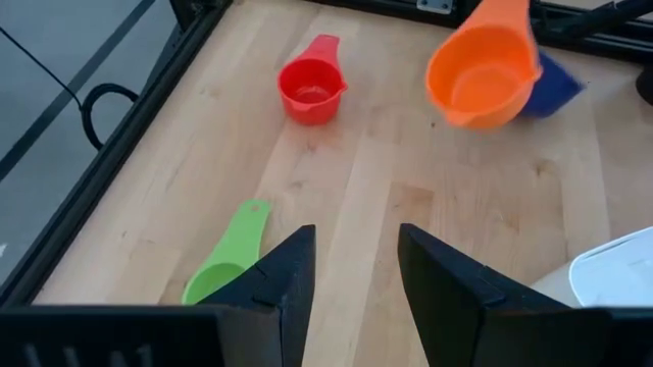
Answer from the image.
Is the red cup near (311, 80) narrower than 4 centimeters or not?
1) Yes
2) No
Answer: 2
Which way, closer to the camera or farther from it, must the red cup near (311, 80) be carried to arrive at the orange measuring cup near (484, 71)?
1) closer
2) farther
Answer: 1
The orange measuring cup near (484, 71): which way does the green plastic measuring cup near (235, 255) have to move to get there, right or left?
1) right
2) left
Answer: 1
